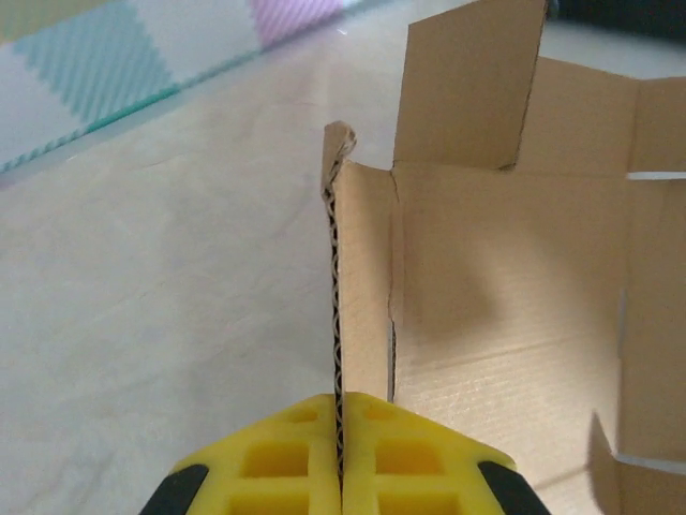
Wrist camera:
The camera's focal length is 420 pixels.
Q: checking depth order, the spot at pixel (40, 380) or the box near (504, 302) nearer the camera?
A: Looks like the box near (504, 302).
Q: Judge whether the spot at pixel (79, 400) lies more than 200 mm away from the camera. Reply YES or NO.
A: YES
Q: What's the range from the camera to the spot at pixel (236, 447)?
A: 67 mm.
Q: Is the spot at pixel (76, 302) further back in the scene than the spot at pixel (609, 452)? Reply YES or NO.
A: YES
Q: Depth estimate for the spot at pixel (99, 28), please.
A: The spot at pixel (99, 28) sits about 314 mm away.
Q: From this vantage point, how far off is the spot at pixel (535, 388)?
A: About 206 mm from the camera.
